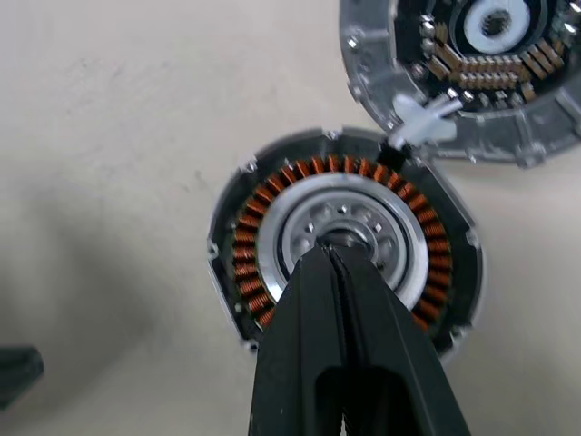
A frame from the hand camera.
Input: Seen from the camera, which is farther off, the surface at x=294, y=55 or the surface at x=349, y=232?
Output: the surface at x=294, y=55
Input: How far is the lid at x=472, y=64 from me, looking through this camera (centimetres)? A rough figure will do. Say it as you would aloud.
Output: eleven centimetres
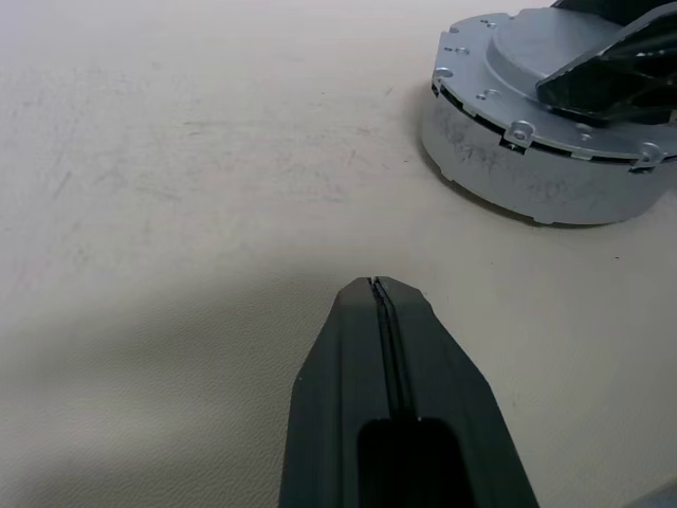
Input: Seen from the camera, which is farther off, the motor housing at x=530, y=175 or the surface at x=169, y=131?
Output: the surface at x=169, y=131
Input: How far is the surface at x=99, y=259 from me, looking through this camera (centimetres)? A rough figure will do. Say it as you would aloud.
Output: twelve centimetres
